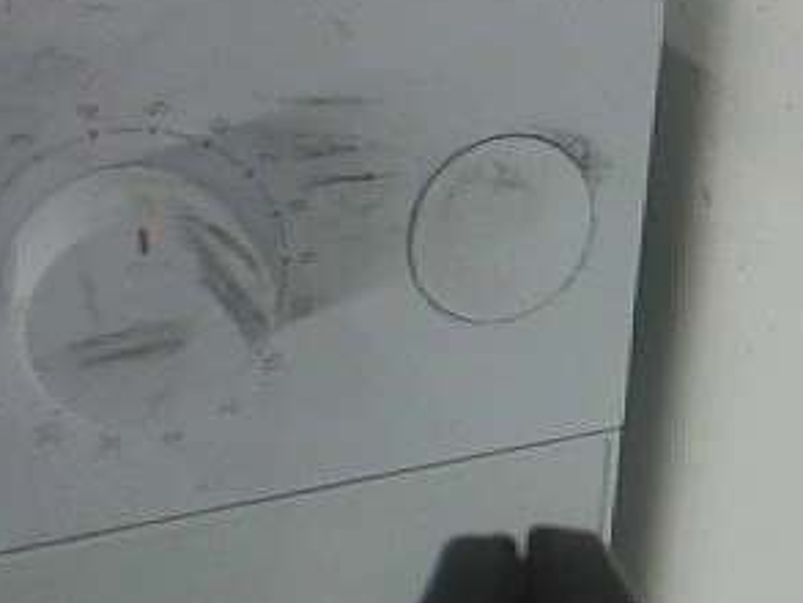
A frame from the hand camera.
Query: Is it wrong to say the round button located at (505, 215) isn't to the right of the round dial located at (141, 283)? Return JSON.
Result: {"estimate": "yes"}
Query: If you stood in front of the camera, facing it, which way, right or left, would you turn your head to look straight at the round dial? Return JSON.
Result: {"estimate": "right"}
